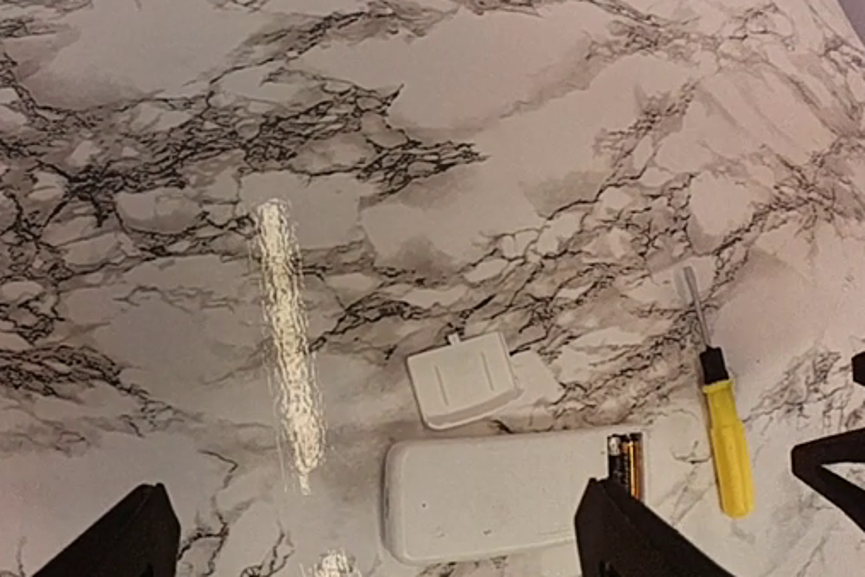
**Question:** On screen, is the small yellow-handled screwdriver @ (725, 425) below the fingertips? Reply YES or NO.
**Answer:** NO.

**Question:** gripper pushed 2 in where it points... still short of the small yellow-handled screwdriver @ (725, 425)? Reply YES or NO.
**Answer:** YES

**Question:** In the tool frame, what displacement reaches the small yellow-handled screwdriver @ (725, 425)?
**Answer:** It's 19.1 cm to the right, 12.0 cm down and 12.8 cm forward.

